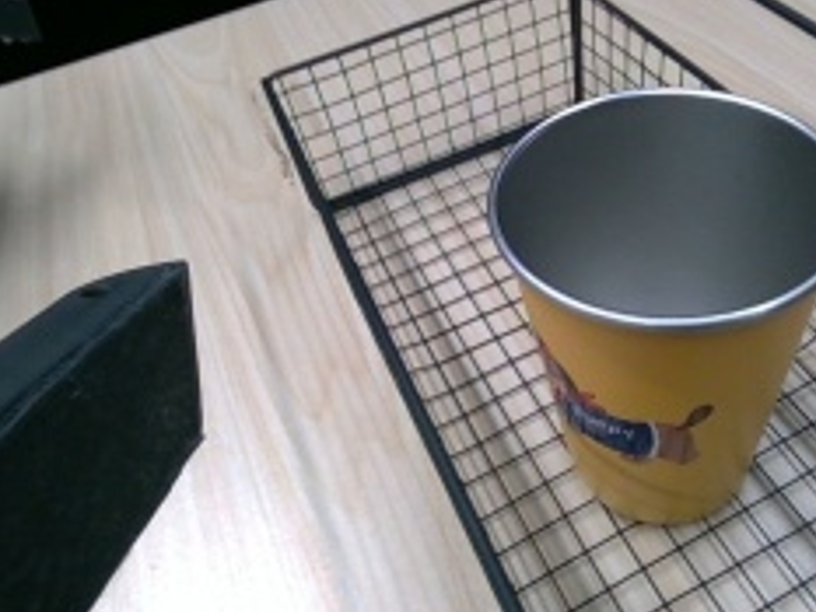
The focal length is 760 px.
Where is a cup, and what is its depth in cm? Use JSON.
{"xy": [663, 323], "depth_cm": 15.1}
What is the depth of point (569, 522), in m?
0.241
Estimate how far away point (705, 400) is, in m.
0.176
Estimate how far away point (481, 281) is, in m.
0.321
